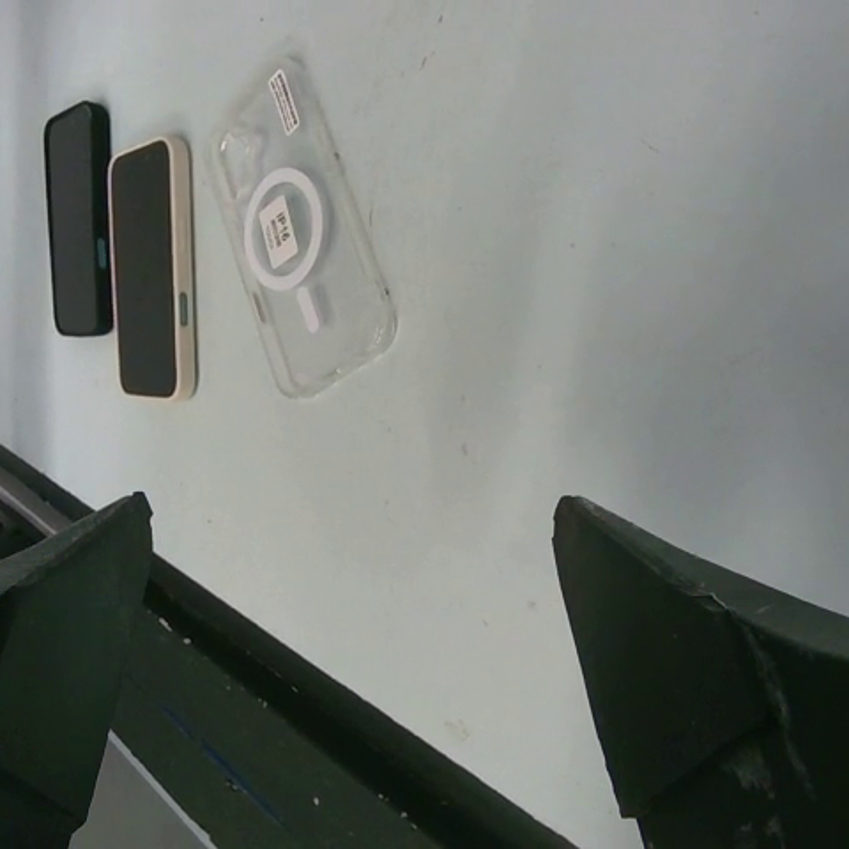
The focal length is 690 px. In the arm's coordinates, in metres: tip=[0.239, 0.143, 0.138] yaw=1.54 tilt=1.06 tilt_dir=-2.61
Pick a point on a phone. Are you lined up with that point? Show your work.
Phone: pixel (151, 216)
Spot straight below the gripper: (603, 461)
Offset right in the image ≈ -0.263 m
Offset up in the image ≈ 0.127 m
Image right, in the arm's axes = (cos(yaw), sin(yaw)) = (cos(1.54), sin(1.54)) = (0.031, 1.000)
Image up, in the arm's axes = (-sin(yaw), cos(yaw)) = (-1.000, 0.031)
Move = offset right * image right + offset up * image up = -0.263 * (0.031, 1.000) + 0.127 * (-1.000, 0.031) = (-0.135, -0.259) m
New position = tip + move = (0.239, 0.143) + (-0.135, -0.259) = (0.104, -0.116) m
Length of the move = sqrt((-0.135)^2 + (-0.259)^2) = 0.292 m
Lined up (within 0.02 m)? 0.292 >= 0.02, so no
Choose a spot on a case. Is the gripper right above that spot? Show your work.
Case: pixel (317, 290)
Spot straight below the gripper: (603, 461)
Offset right in the image ≈ -0.132 m
Offset up in the image ≈ 0.070 m
Image right, in the arm's axes = (cos(yaw), sin(yaw)) = (cos(1.54), sin(1.54)) = (0.031, 1.000)
Image up, in the arm's axes = (-sin(yaw), cos(yaw)) = (-1.000, 0.031)
Move = offset right * image right + offset up * image up = -0.132 * (0.031, 1.000) + 0.070 * (-1.000, 0.031) = (-0.074, -0.130) m
New position = tip + move = (0.239, 0.143) + (-0.074, -0.130) = (0.165, 0.013) m
Length of the move = sqrt((-0.074)^2 + (-0.130)^2) = 0.150 m
Lined up (within 0.02 m)? 0.150 >= 0.02, so no
